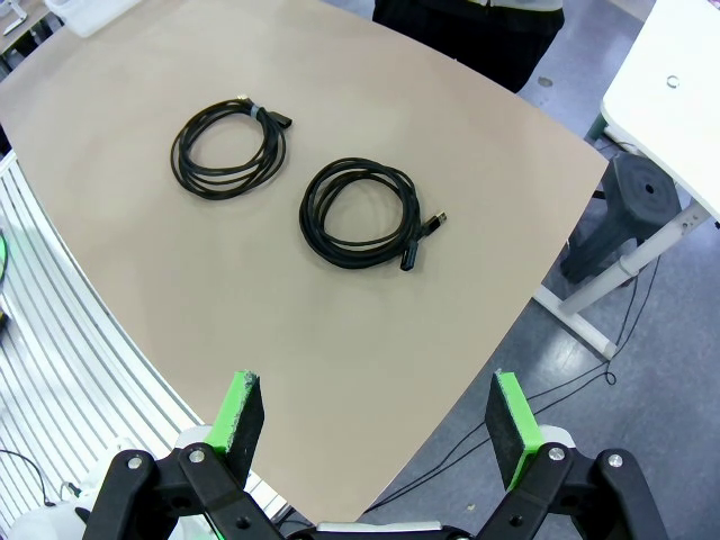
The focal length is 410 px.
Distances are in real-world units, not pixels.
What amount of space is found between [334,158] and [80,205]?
375mm

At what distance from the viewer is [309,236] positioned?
440 mm

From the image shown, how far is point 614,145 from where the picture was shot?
1591 millimetres

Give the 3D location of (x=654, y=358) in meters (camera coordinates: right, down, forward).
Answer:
(1.127, 0.304, 1.257)

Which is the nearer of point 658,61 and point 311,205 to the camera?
point 311,205

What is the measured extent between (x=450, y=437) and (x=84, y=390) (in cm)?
104.5

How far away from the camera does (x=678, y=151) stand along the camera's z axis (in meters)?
0.518

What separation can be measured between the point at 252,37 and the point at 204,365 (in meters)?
0.536

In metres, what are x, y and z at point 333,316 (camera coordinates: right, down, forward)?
(-0.030, 0.039, 0.420)

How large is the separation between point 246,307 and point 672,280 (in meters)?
1.720

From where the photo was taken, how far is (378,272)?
43.6 centimetres

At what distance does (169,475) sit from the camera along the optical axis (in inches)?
3.42

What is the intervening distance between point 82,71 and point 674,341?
205.4 centimetres

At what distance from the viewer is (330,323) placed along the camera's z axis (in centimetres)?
41.7

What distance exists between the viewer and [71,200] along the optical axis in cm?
48.1

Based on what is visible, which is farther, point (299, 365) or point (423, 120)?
point (423, 120)

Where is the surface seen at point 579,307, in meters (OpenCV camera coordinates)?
(0.727, 0.094, 1.219)

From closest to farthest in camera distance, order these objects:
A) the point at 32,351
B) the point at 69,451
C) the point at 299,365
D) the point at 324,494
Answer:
the point at 324,494
the point at 299,365
the point at 69,451
the point at 32,351

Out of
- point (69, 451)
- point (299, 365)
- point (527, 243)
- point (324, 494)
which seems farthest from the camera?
point (69, 451)

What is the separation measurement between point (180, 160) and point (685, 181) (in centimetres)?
76.9

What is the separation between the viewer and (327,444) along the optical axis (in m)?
0.375

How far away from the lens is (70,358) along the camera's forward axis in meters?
0.545

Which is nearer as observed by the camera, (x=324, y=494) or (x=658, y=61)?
(x=324, y=494)
